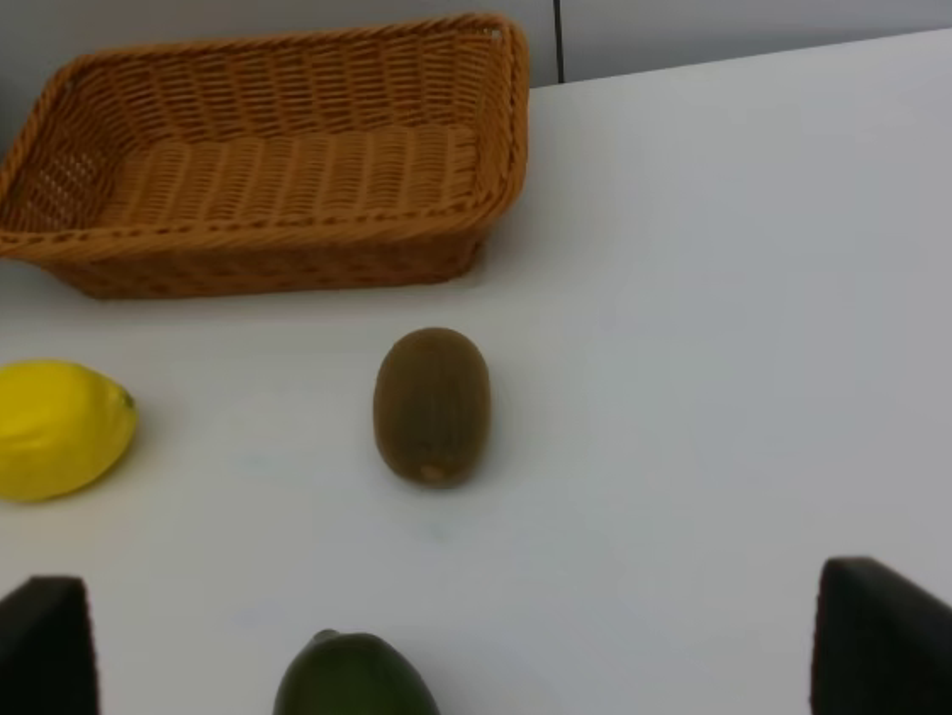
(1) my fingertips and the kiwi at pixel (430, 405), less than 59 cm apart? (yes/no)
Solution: Yes
